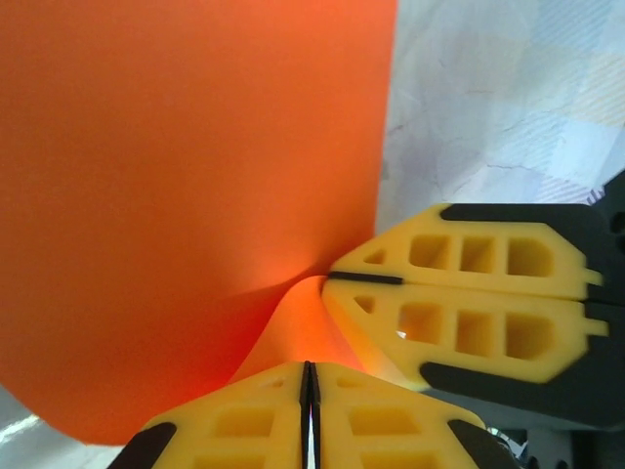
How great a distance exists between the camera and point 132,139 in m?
0.060

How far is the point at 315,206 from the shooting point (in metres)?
0.098

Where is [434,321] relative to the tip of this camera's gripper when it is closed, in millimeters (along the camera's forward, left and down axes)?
(3, -31, -14)

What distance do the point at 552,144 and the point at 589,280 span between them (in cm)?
20.1

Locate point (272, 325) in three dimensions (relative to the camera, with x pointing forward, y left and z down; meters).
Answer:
(0.102, 0.009, 0.024)

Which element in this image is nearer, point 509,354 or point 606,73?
point 509,354

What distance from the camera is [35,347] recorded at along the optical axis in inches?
2.46

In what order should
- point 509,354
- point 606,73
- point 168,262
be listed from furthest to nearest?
1. point 606,73
2. point 509,354
3. point 168,262

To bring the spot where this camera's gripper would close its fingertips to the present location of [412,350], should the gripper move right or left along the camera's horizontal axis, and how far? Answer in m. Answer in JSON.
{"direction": "right", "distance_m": 0.024}

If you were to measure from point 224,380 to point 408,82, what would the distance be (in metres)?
0.095

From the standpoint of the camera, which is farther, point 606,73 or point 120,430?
point 606,73

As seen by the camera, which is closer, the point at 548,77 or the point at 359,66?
the point at 359,66

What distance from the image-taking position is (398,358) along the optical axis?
0.297 ft

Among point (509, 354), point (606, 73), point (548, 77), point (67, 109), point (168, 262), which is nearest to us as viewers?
point (67, 109)

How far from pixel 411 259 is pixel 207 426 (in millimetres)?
73

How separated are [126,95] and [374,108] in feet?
0.206

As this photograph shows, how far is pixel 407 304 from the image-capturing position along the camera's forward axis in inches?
3.85

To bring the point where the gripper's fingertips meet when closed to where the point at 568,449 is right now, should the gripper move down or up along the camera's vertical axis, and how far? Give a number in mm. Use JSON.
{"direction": "down", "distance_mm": 25}

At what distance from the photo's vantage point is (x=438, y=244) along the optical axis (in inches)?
4.20

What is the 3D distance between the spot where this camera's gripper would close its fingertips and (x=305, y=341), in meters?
0.015

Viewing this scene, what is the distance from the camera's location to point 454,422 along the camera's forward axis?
0.201 feet

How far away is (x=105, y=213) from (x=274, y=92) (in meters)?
0.038

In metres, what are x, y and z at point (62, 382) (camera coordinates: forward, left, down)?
(0.069, 0.044, 0.027)

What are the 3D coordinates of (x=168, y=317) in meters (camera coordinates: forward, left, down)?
(0.080, 0.029, 0.017)

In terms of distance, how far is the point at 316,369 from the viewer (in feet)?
0.273

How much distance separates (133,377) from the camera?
0.261 ft
